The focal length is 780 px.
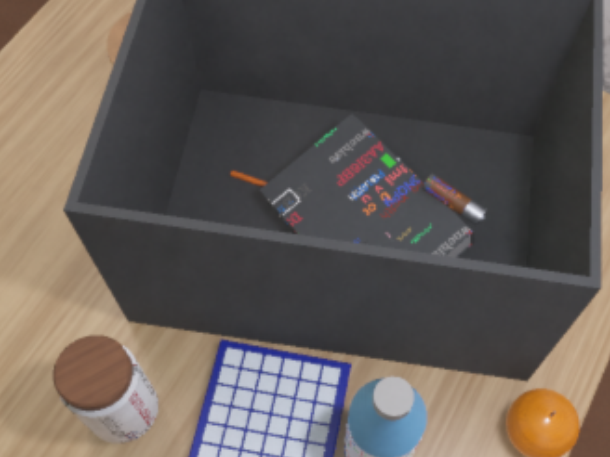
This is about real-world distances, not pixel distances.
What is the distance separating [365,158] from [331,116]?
116mm

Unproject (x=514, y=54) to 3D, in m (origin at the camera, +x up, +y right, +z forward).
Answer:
(0.172, 0.208, 0.782)

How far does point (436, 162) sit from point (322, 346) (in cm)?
25.4

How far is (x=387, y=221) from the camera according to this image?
773 mm

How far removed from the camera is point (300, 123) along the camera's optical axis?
89.8cm

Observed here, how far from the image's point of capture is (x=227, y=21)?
0.816 m

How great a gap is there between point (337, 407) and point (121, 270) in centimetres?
23.4

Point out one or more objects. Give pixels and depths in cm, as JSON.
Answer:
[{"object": "battery", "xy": [454, 199], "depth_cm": 75.5}, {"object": "book", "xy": [363, 197], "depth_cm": 78.9}]

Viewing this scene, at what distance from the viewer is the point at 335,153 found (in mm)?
816

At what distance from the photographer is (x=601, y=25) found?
2.223 ft

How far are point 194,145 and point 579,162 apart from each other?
0.424 metres

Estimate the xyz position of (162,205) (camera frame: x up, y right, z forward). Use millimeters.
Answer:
(24, -147, 827)

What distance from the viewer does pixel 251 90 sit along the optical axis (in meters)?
0.906

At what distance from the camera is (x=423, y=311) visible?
0.644 m

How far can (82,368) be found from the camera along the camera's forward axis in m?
0.641
